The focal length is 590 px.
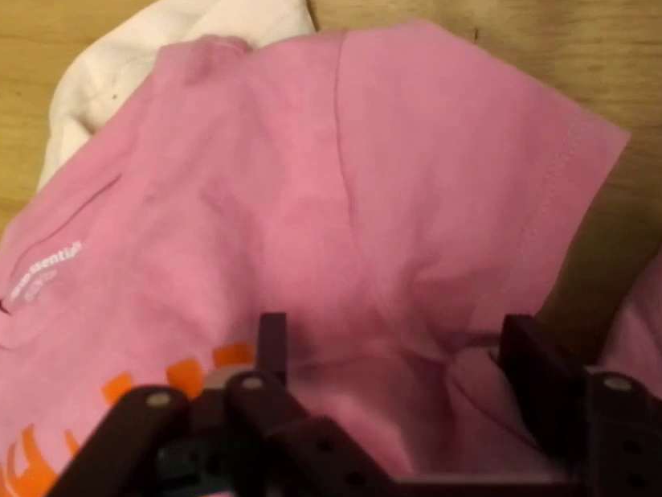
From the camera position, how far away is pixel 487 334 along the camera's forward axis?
17.0 centimetres

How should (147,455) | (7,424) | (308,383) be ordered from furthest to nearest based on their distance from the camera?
(7,424)
(308,383)
(147,455)

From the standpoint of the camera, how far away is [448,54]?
158 mm

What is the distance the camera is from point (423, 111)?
16.0cm

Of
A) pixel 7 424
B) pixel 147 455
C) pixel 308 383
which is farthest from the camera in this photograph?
pixel 7 424

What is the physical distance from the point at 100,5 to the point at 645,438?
0.727ft

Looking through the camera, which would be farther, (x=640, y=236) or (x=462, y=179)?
(x=640, y=236)

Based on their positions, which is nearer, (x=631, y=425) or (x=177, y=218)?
(x=631, y=425)

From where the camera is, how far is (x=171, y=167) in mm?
165

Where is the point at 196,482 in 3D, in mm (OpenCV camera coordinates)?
(-26, 46, 112)

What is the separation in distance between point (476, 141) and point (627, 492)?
0.10 meters

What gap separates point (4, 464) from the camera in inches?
7.39

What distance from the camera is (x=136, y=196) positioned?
169mm

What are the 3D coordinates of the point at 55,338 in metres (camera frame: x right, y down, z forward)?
(-0.086, 0.028, 0.178)

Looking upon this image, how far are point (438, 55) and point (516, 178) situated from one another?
0.04 meters

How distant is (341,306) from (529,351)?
4.9cm

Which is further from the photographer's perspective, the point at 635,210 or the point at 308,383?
the point at 635,210

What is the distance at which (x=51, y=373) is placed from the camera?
6.89 inches

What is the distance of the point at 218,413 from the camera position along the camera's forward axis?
118 mm

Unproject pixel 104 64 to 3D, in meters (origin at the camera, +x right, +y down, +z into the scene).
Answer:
(-0.081, -0.066, 0.207)

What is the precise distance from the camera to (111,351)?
0.523ft

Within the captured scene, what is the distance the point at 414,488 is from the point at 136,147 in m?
0.13

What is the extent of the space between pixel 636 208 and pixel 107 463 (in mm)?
171
